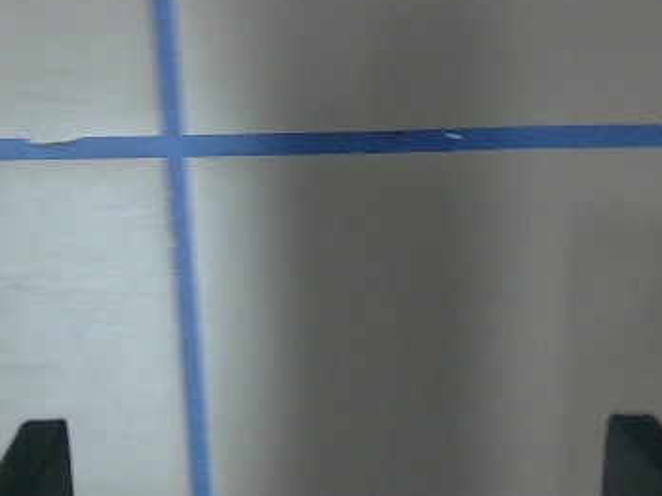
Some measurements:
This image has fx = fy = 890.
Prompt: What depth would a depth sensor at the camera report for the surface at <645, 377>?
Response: 415 mm

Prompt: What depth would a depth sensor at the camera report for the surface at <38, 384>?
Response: 402 mm

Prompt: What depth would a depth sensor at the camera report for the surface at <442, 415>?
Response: 417 mm

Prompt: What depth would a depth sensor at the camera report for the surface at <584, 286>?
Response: 401 mm

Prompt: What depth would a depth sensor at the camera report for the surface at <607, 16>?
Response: 367 mm

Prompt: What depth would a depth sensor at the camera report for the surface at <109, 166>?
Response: 374 mm

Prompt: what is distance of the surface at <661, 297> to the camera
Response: 404 mm

